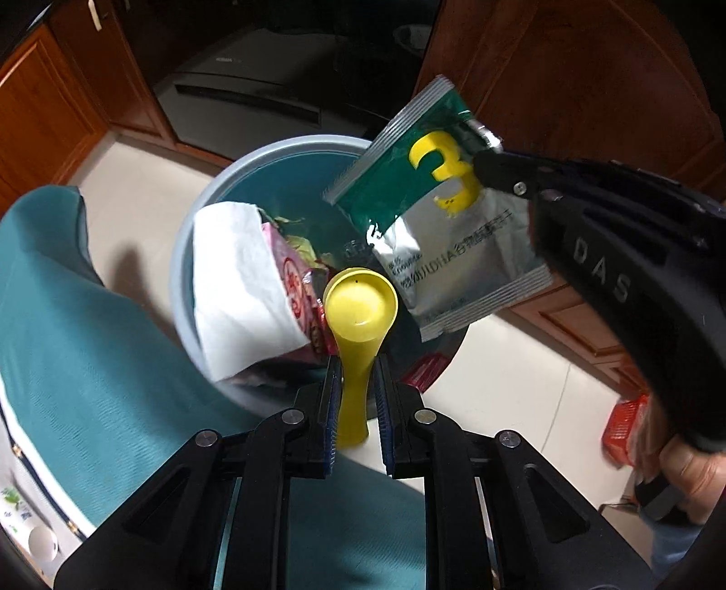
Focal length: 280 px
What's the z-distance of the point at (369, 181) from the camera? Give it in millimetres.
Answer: 161 mm
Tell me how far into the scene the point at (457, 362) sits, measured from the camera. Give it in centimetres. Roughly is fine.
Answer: 61 cm
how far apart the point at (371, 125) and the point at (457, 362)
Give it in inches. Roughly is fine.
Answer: 21 in
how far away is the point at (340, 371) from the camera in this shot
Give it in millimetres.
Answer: 111 mm
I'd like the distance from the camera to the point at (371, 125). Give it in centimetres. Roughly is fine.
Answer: 33 cm
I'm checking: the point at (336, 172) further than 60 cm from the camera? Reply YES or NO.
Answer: NO
